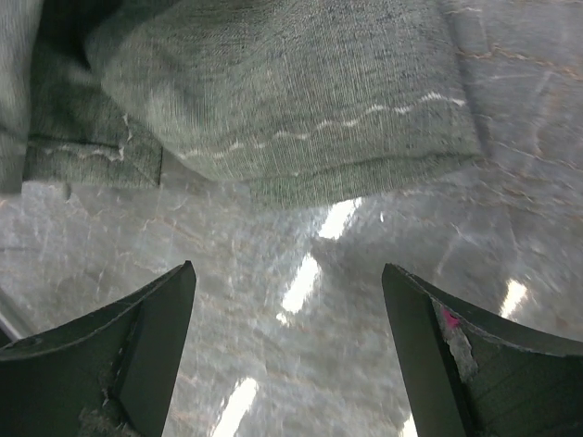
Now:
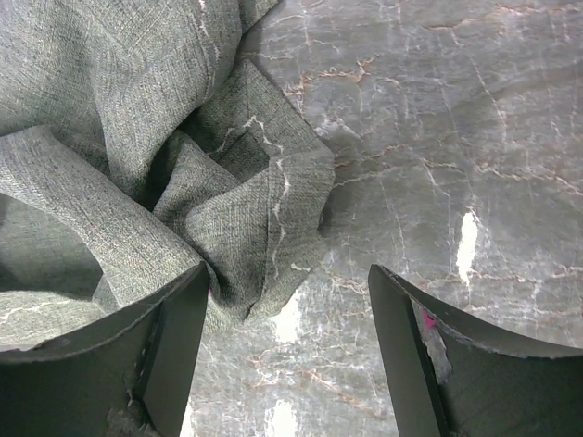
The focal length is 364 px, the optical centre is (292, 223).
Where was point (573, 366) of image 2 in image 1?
on the gripper
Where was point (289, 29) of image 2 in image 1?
out of view
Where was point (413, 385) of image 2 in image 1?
on the gripper
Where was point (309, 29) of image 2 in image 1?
out of view
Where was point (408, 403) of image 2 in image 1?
on the gripper
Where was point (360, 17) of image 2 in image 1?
out of view
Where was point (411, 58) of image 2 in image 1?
out of view
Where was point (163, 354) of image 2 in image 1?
on the gripper
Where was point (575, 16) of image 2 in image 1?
out of view
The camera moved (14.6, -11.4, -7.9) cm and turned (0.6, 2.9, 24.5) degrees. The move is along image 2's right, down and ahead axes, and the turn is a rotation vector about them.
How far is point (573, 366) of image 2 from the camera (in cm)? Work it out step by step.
Match in image 1: it moves with the camera, so can't triangulate
Estimated depth ≈ 4.3 cm
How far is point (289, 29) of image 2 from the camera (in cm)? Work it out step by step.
Match in image 1: out of view, so can't triangulate
Estimated depth ≈ 18.7 cm
